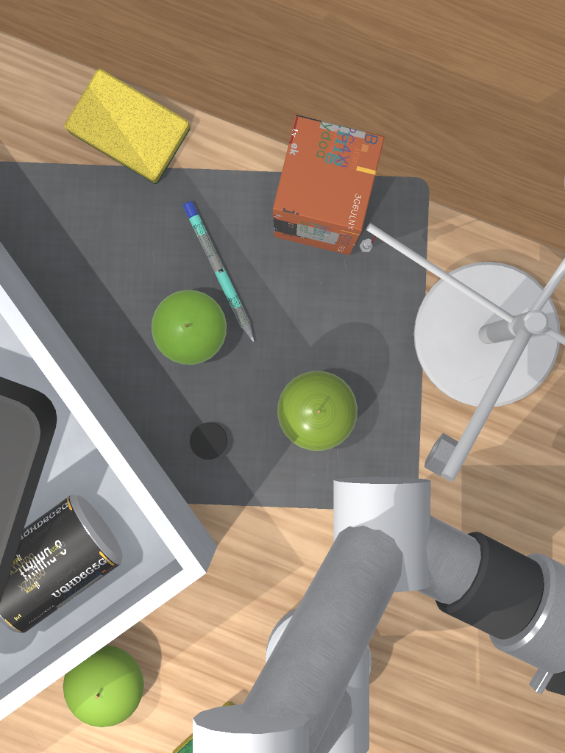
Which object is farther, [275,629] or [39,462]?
[275,629]

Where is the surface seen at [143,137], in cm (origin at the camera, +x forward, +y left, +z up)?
(113.3, 12.2, 21.1)

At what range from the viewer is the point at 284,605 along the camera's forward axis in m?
1.155

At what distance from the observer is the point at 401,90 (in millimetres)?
1960

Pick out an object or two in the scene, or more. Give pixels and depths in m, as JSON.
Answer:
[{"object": "pen", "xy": [218, 268], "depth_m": 1.148}, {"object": "sponge", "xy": [127, 126], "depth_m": 1.133}]

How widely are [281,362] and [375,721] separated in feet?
1.095

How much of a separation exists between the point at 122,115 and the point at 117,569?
15.90 inches

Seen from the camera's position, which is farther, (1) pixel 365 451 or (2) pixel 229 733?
(1) pixel 365 451

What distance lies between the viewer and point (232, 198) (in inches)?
45.60

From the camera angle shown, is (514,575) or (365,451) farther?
(365,451)

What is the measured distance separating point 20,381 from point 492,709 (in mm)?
516

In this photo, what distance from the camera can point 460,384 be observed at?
1143 mm

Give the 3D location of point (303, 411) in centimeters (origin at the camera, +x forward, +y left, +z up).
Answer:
(109.4, -1.8, -3.0)

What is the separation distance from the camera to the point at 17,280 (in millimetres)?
1092

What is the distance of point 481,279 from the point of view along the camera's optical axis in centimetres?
114.4

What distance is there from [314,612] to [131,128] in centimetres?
49.4

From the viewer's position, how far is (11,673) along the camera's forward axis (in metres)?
1.152

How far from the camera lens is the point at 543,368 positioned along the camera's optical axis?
1.143 meters
